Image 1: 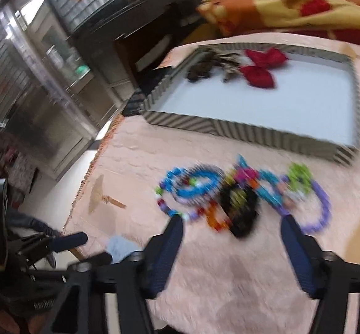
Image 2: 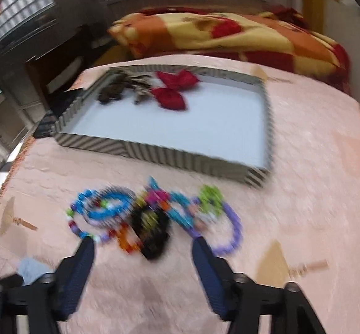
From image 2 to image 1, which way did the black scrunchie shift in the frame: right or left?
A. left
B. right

B.

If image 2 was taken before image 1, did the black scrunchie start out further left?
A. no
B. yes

B.

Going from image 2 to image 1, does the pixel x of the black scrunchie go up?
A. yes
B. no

A.

